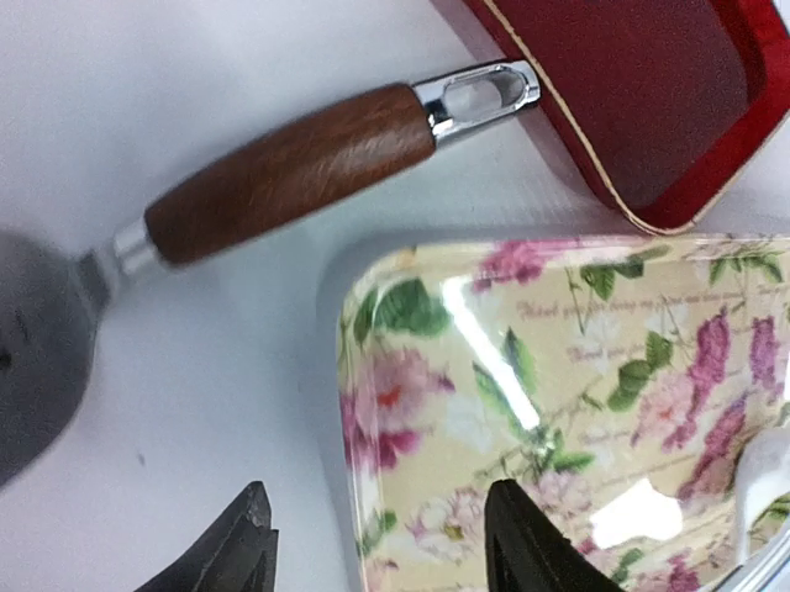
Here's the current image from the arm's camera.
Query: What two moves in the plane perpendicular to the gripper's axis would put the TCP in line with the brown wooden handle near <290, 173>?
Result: 2.3 cm left, 7.0 cm up
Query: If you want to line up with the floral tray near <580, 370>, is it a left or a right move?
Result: right
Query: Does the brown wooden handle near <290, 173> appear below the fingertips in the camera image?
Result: no
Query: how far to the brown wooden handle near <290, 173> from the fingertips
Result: 8.3 cm
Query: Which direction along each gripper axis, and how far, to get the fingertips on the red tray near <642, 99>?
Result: 9.5 cm right, 9.7 cm up, 8.2 cm forward
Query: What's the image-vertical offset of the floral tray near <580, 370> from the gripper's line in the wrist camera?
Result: 0.2 cm up
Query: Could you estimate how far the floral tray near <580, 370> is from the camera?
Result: 13.6 cm
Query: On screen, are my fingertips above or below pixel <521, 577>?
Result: above
